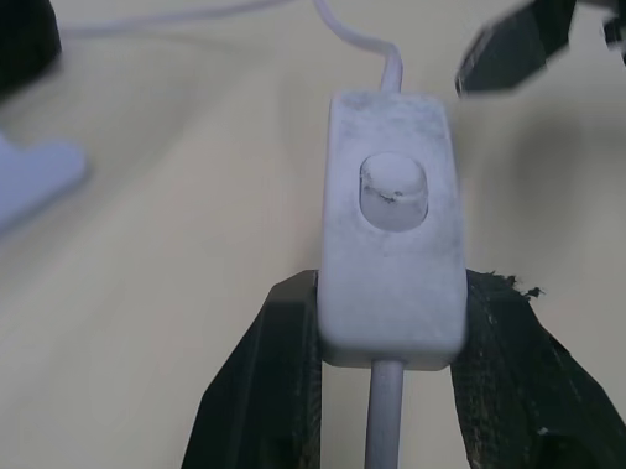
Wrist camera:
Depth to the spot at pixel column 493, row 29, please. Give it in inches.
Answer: The camera is 7.3 inches from the spot at pixel column 493, row 29.
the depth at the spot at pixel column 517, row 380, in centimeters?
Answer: Roughly 6.3 centimeters.
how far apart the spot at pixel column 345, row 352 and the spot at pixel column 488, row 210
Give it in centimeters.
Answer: approx 20.0 centimeters
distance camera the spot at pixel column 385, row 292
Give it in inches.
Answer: Estimated at 3.2 inches.
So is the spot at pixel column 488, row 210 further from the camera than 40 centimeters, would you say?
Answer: No
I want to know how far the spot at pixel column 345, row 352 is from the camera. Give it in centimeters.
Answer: The camera is 8.1 centimeters from the spot at pixel column 345, row 352.
